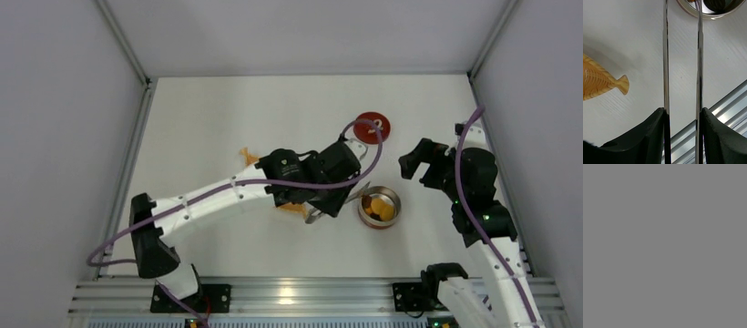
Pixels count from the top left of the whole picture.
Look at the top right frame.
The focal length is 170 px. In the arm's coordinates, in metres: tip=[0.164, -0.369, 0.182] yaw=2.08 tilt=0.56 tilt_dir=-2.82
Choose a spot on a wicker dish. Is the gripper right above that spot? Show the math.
Wicker dish: pixel (604, 83)
Going straight down, the gripper lands at: (672, 70)
Error right in the image ≈ -0.111 m
Error up in the image ≈ -0.009 m
Image right, in the arm's axes = (cos(yaw), sin(yaw)) = (cos(2.08), sin(2.08)) = (-0.487, 0.873)
Image up, in the arm's axes = (-sin(yaw), cos(yaw)) = (-0.873, -0.487)
Move = error right × image right + error up × image up = -0.111 × (-0.487, 0.873) + (-0.009) × (-0.873, -0.487) = (0.062, -0.093) m
Target = tip + move = (0.164, -0.369) + (0.062, -0.093) = (0.226, -0.462) m
Distance to move = √(0.062² + (-0.093)²) = 0.112 m
Lined up (within 0.02 m)? 0.112 ≥ 0.02, so no
